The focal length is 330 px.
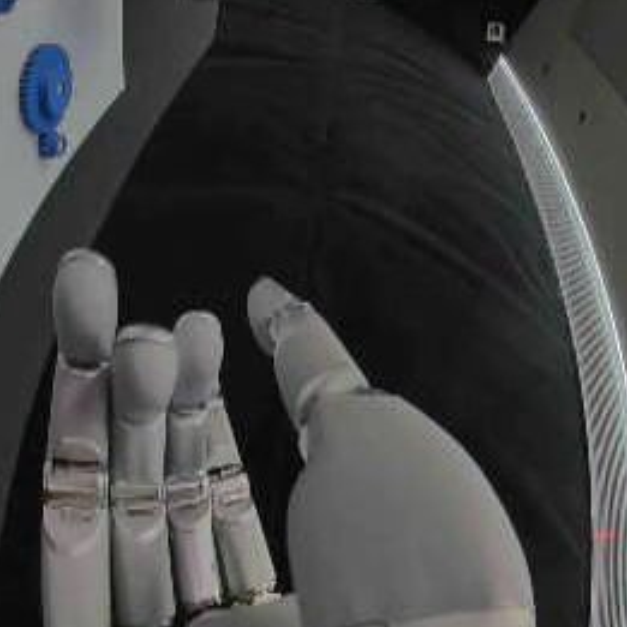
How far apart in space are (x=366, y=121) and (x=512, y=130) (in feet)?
5.278

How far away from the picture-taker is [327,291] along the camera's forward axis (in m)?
0.916

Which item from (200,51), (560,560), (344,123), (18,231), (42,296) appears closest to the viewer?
(18,231)

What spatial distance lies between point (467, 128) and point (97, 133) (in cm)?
211.1

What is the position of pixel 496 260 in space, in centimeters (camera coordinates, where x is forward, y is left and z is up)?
(136.4, -81.1, 22.1)

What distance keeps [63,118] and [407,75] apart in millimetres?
2096

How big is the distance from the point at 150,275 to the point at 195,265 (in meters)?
0.117

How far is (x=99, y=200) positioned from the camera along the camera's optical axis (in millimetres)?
375

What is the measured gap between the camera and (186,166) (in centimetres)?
93.7

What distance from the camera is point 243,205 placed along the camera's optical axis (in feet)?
3.090

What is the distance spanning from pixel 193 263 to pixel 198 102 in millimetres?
600

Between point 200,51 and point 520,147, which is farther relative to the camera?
point 520,147

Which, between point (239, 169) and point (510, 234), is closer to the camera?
point (239, 169)

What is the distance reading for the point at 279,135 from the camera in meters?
1.137

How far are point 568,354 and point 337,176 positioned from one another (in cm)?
128.7

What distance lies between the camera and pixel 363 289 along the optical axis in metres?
0.972

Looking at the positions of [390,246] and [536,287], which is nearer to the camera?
[390,246]

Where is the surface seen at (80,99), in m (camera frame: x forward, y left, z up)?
(0.258, 0.220, 0.186)

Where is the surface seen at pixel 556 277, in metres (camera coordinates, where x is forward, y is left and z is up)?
(1.617, -1.376, 0.237)

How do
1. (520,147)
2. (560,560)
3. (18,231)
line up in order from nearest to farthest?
(18,231) → (560,560) → (520,147)

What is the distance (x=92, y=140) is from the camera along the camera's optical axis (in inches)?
12.50

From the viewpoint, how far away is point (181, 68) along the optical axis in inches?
21.15

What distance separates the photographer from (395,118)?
152.4 cm
